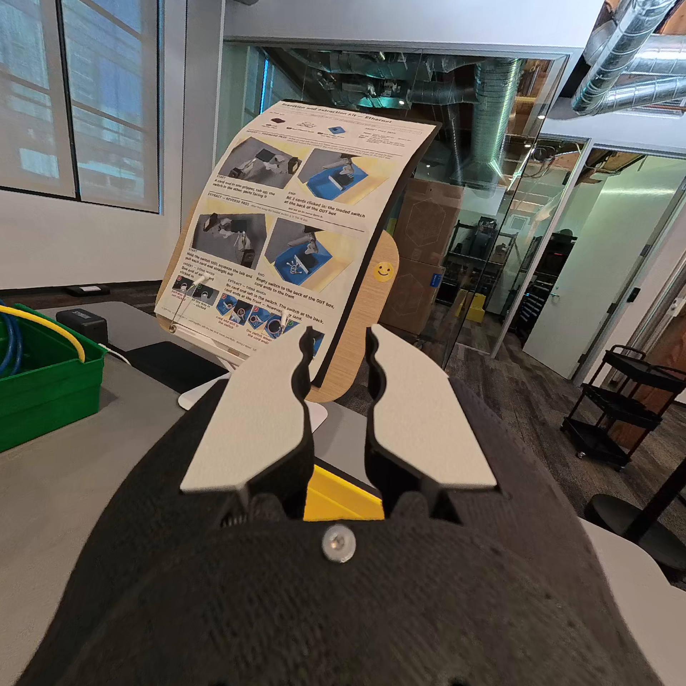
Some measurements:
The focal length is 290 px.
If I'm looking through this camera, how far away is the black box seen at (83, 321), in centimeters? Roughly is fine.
53 centimeters

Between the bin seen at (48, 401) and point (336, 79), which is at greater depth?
point (336, 79)

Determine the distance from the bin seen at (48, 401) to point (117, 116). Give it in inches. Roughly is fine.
132 inches

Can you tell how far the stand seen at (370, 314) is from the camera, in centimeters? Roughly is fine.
35 centimeters

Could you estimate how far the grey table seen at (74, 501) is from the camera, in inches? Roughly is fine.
12 inches

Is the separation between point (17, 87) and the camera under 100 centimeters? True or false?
false

